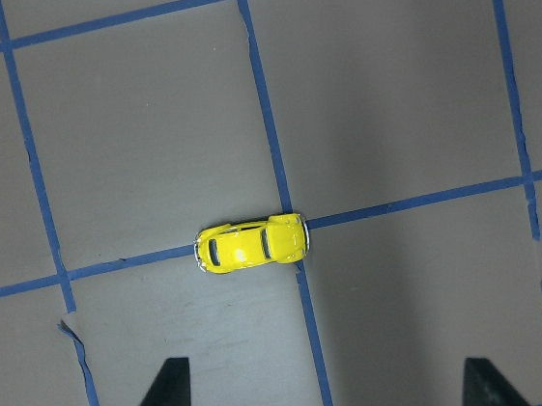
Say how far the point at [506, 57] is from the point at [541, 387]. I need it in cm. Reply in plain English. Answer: Straight-line distance, the point at [506, 57] to the point at [541, 387]: 33.7 cm.
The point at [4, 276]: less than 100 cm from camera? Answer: yes
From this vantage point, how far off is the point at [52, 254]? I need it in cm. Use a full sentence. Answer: Relative to the camera, the point at [52, 254] sits at a depth of 46.4 cm.
